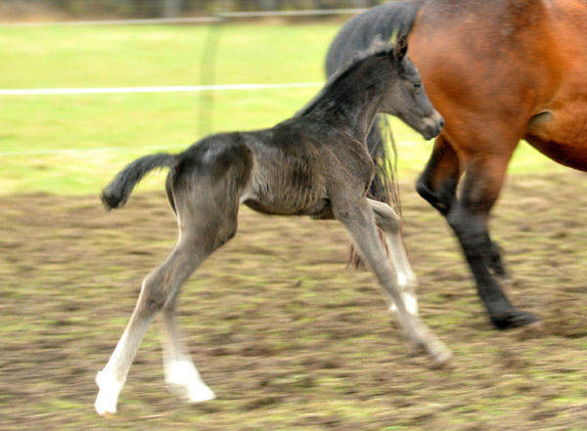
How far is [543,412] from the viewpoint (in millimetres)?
7234

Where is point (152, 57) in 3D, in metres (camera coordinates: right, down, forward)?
(-1.90, -2.13, 23.25)

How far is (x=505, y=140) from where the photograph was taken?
9.72m

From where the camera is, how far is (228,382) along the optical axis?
8.24 meters

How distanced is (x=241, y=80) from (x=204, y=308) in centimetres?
1129

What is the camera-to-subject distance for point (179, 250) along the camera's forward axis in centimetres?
757

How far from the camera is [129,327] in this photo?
24.5 ft

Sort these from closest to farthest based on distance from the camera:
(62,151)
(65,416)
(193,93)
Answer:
(65,416), (62,151), (193,93)

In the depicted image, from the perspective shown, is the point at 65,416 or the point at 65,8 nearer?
the point at 65,416

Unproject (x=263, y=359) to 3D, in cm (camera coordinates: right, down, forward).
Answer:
(-15, 74, 887)

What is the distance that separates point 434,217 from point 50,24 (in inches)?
322

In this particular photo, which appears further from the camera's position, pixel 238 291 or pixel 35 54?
pixel 35 54

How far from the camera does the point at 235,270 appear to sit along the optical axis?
40.0 feet

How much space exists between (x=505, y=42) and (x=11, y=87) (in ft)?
37.9

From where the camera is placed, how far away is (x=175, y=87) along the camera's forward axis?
19.9 meters

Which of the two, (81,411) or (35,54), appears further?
(35,54)

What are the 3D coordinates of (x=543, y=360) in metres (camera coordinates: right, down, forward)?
(1.24, 0.72, 8.58)

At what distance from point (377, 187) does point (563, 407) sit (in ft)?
8.58

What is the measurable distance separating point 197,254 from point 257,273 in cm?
445

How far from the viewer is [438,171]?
437 inches

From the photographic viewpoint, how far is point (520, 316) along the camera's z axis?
9.64m

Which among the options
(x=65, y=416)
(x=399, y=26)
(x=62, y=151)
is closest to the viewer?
(x=65, y=416)

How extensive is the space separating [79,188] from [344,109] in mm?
7921
